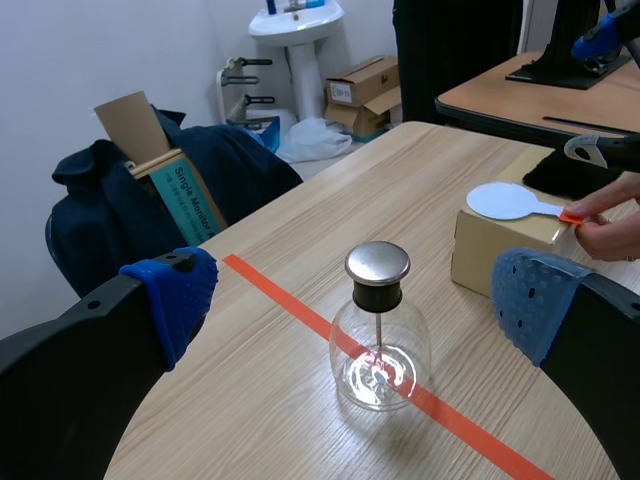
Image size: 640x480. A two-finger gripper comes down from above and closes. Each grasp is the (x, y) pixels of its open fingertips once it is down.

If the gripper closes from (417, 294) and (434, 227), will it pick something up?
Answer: No

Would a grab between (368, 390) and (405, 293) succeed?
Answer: No

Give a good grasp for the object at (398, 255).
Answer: [[335, 291], [424, 286]]

